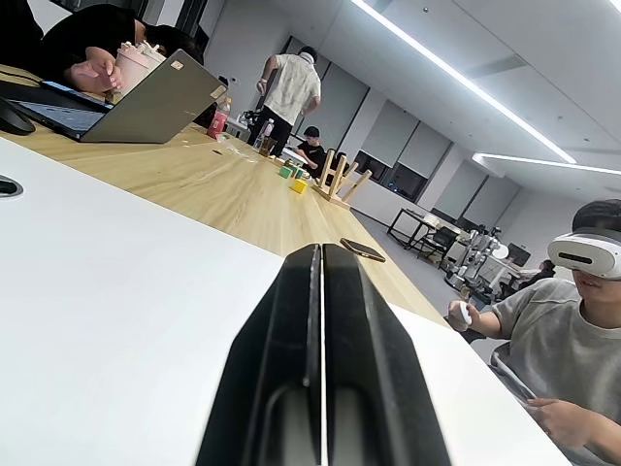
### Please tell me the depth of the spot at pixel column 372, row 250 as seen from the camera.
Approximately 975 millimetres

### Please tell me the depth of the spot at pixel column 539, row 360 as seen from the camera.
Approximately 793 millimetres

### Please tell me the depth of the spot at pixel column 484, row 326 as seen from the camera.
Approximately 922 millimetres

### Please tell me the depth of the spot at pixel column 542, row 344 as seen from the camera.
Approximately 798 millimetres

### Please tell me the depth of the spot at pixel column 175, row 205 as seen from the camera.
Approximately 470 millimetres

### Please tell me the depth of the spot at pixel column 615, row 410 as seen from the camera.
Approximately 653 millimetres

